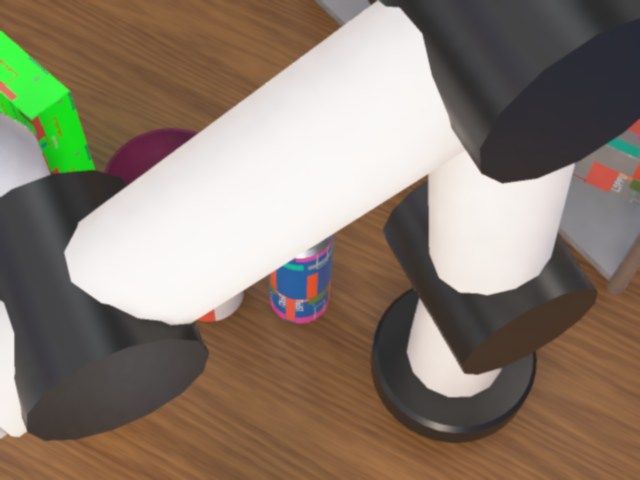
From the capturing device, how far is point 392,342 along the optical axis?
863 mm

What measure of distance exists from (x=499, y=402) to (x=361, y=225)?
21.4 centimetres

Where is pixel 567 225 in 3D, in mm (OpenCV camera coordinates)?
(228, -13, 949)

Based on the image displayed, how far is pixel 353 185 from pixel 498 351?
266 millimetres

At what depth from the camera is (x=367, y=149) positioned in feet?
1.511

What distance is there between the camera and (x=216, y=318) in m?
0.896

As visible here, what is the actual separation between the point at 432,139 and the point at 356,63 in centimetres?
4.7

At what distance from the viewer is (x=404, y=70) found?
1.449 feet

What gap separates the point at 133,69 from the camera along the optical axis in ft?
3.387

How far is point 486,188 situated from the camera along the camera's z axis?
53.1cm

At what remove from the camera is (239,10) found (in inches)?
42.16

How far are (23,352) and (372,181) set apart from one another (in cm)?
20.5

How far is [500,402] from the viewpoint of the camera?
84.0 cm

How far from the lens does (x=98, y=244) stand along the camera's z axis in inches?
20.84

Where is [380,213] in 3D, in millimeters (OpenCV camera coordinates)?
(56, -25, 961)

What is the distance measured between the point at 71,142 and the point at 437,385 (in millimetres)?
362

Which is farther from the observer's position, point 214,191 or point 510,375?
point 510,375

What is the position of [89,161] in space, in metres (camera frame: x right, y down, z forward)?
(-0.201, -0.068, 0.898)

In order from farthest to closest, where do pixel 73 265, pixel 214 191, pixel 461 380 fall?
1. pixel 461 380
2. pixel 73 265
3. pixel 214 191

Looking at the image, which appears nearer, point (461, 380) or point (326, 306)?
point (461, 380)

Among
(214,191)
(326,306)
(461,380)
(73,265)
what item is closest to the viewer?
(214,191)

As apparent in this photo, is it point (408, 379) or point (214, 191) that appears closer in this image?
point (214, 191)

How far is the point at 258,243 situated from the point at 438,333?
0.291 meters
